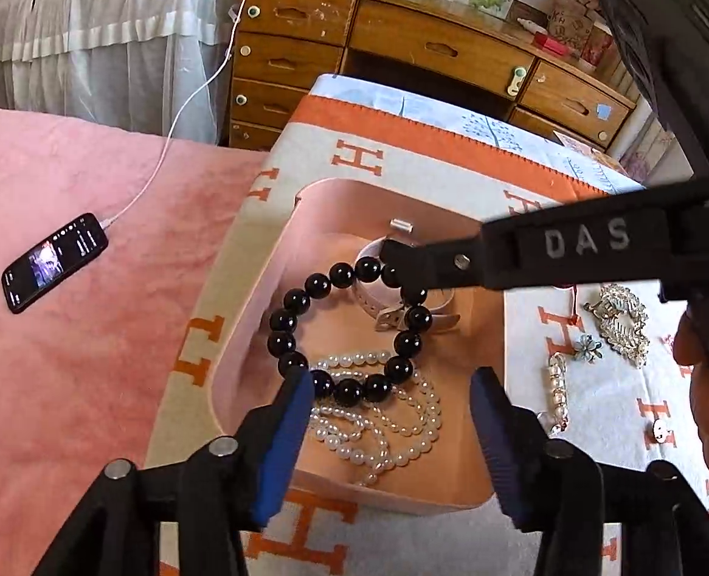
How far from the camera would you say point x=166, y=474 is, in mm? 75
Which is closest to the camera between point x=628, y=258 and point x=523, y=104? point x=628, y=258
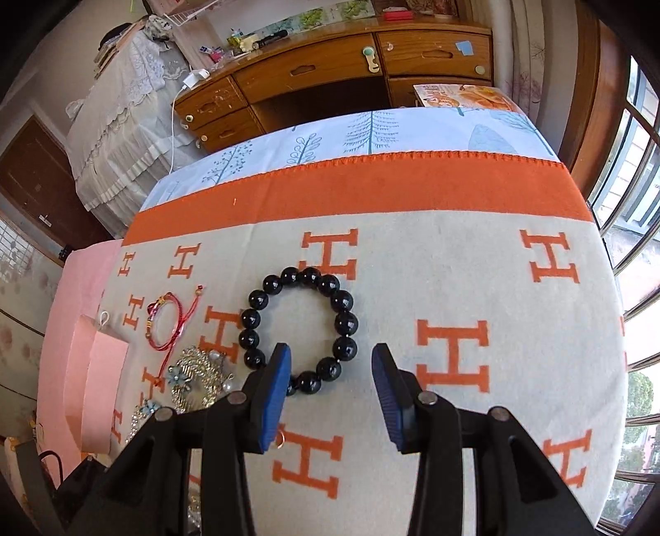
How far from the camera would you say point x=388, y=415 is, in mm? 83
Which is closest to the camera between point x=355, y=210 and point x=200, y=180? point x=355, y=210
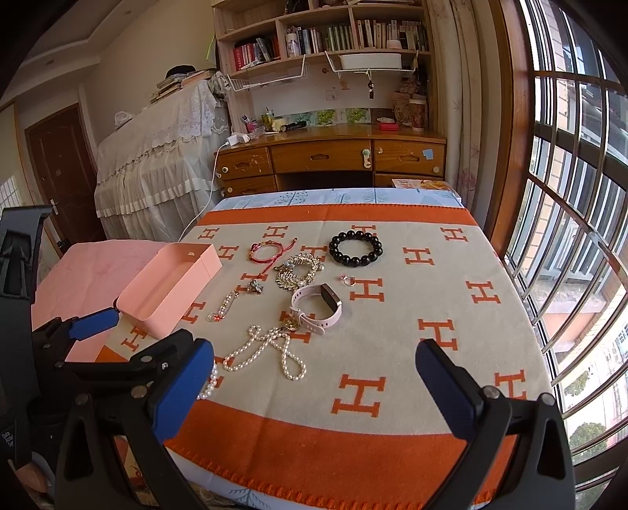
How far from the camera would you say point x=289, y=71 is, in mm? 1135
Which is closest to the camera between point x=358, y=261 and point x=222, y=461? point x=222, y=461
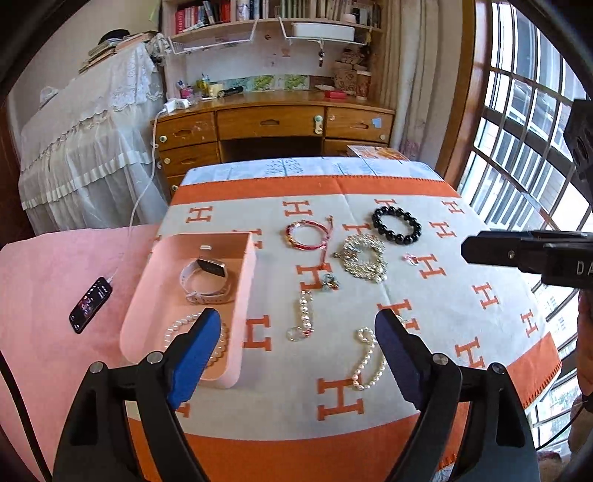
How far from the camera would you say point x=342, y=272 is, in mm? 294
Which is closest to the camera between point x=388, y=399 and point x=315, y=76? point x=388, y=399
